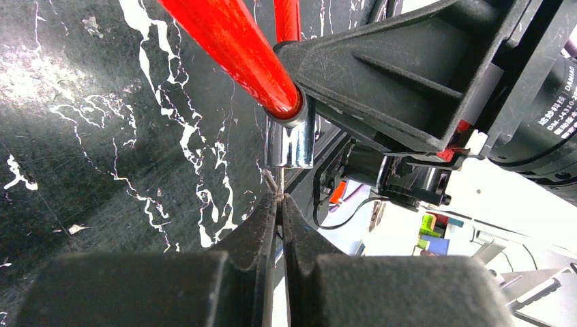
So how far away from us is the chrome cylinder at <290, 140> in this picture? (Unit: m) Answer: 0.133 meters or so.
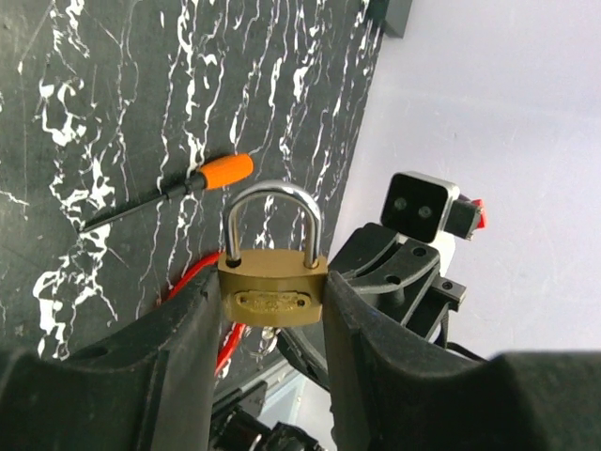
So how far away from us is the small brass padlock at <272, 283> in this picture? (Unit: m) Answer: 0.128 meters or so.
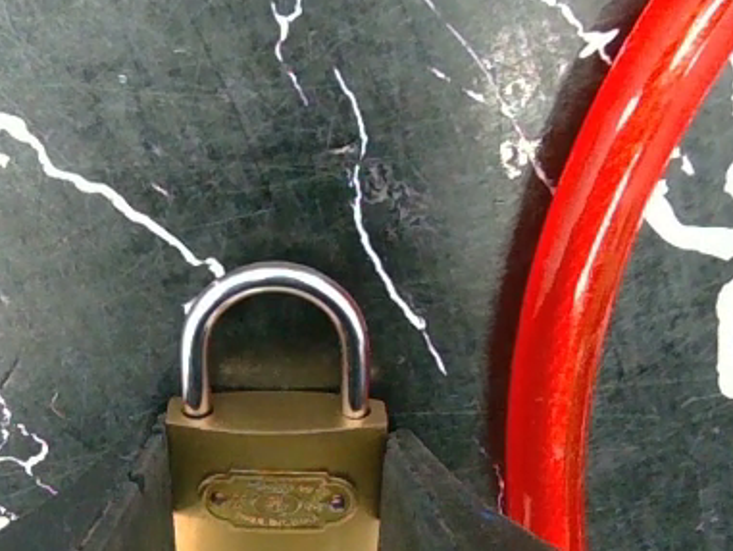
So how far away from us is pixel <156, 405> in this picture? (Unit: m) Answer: 0.142 meters or so.
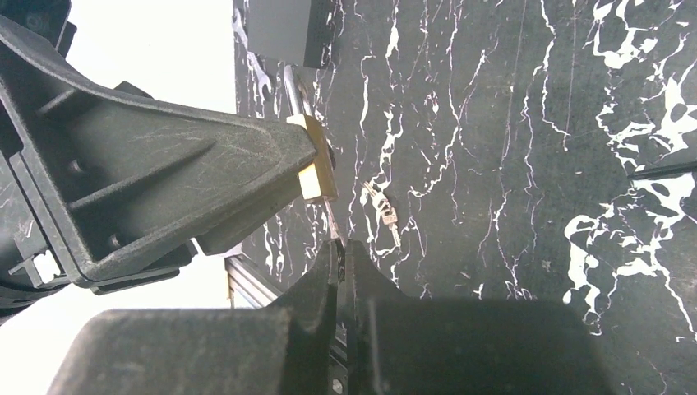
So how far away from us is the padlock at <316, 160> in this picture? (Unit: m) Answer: 0.128 meters or so.
